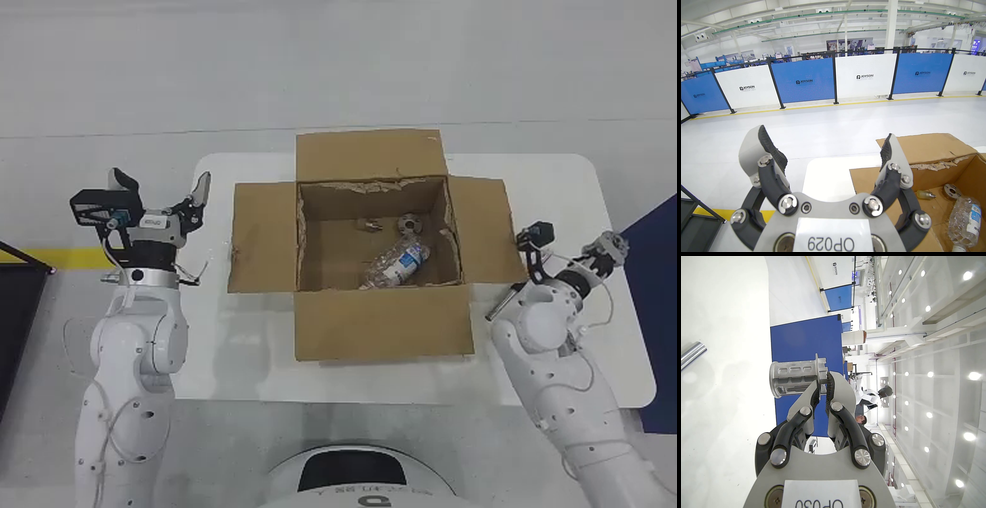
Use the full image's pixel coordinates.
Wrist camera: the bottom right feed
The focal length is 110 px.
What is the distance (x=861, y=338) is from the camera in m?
0.623

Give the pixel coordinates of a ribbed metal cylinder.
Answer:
[793, 378]

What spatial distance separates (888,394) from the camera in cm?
175.3
